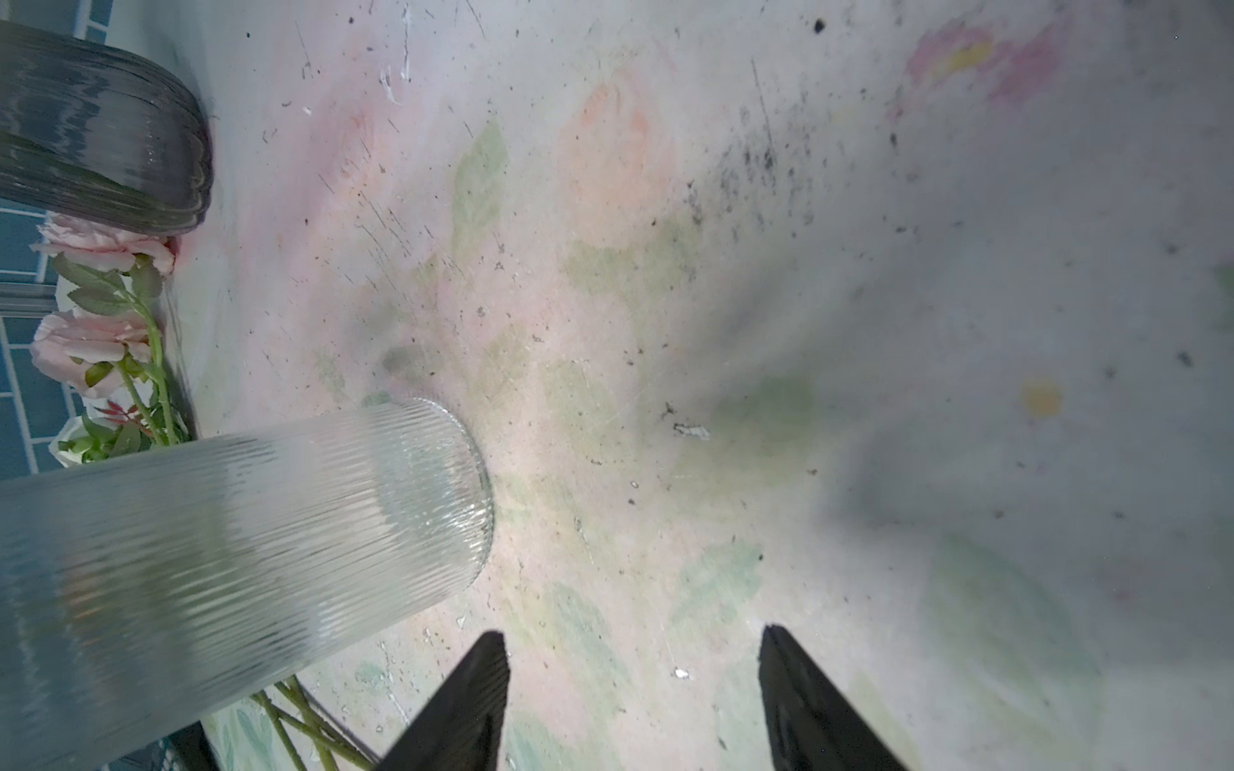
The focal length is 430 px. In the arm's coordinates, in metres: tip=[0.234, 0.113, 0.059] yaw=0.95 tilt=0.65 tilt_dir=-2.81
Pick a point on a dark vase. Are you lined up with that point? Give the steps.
Dark vase: pixel (105, 140)
Where the gripper would land if it went straight down: (709, 554)
Gap right in the image ≈ -0.371 m
Gap up in the image ≈ 0.178 m
Image right, in the arm's axes = (cos(yaw), sin(yaw)) = (cos(0.95), sin(0.95)) = (0.582, 0.813)
Image up, in the arm's axes = (-sin(yaw), cos(yaw)) = (-0.813, 0.582)
Move = gap right * image right + gap up * image up = -0.371 * (0.582, 0.813) + 0.178 * (-0.813, 0.582) = (-0.361, -0.198) m
New position = tip + move = (0.234, 0.113) + (-0.361, -0.198) = (-0.127, -0.085) m
Distance to move = sqrt((-0.361)^2 + (-0.198)^2) = 0.412 m
Lined up (within 0.02 m)? 0.412 >= 0.02, so no
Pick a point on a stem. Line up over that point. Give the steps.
Stem: pixel (276, 721)
Where the gripper would land if it went straight down: (709, 554)
Gap right in the image ≈ -0.292 m
Gap up in the image ≈ -0.172 m
Image right, in the arm's axes = (cos(yaw), sin(yaw)) = (cos(0.95), sin(0.95)) = (0.582, 0.813)
Image up, in the arm's axes = (-sin(yaw), cos(yaw)) = (-0.813, 0.582)
Move = gap right * image right + gap up * image up = -0.292 * (0.582, 0.813) + (-0.172) * (-0.813, 0.582) = (-0.030, -0.337) m
New position = tip + move = (0.234, 0.113) + (-0.030, -0.337) = (0.204, -0.224) m
Distance to move = sqrt((-0.030)^2 + (-0.337)^2) = 0.338 m
Lined up to begin with (within 0.02 m)? 0.338 >= 0.02, so no
